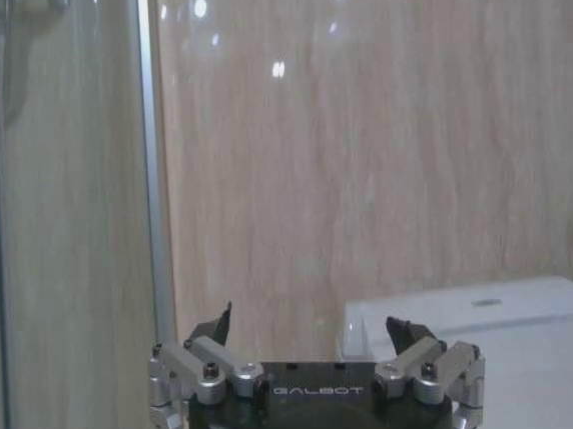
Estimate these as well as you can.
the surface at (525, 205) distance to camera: 70.8 centimeters
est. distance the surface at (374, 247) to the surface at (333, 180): 14.6 centimeters
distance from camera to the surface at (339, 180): 73.8 centimeters
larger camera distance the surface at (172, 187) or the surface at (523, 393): the surface at (172, 187)
